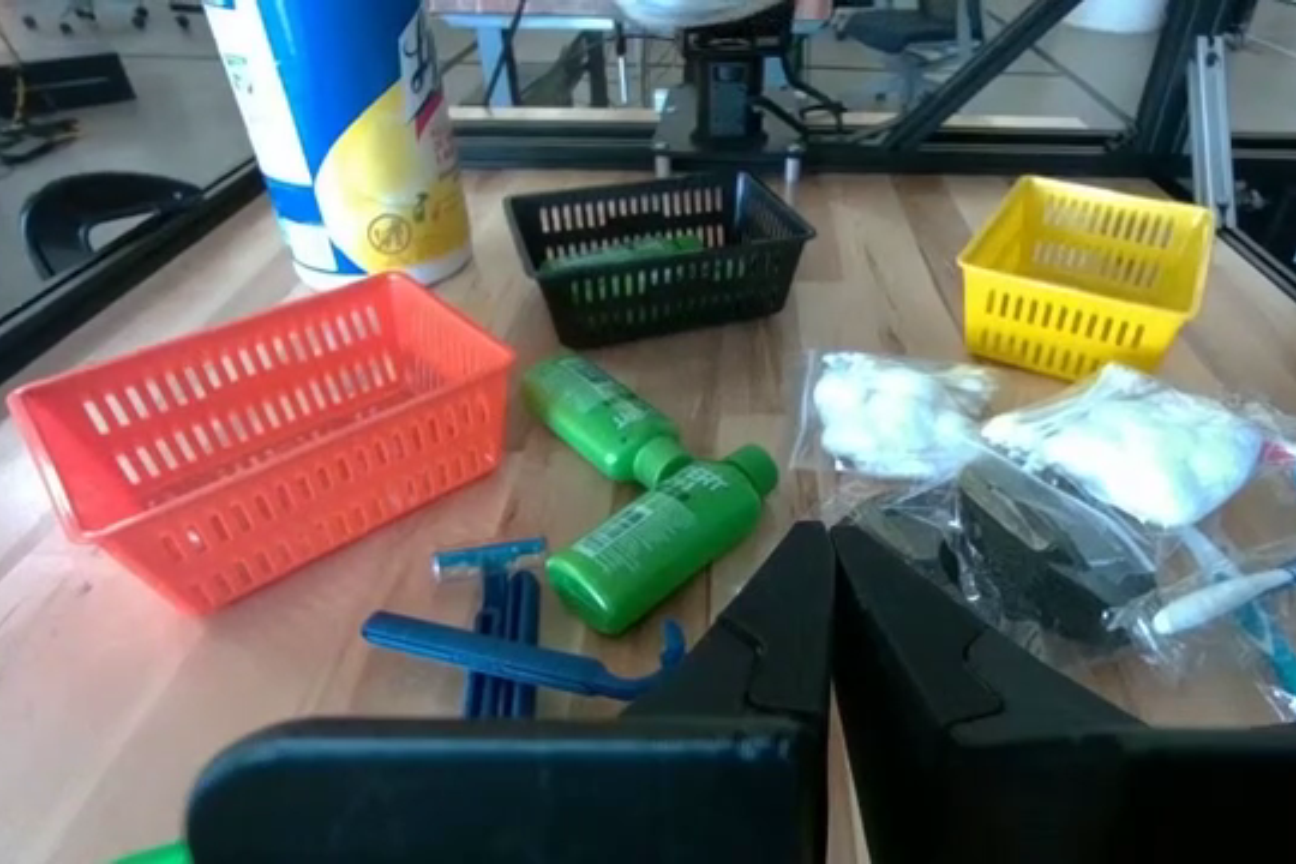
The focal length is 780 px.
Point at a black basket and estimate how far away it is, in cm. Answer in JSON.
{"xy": [658, 296], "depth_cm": 42.3}
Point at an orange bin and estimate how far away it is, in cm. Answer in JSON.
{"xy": [262, 435], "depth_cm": 35.4}
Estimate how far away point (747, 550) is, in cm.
31.0
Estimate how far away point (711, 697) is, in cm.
6.2
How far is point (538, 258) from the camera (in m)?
0.47
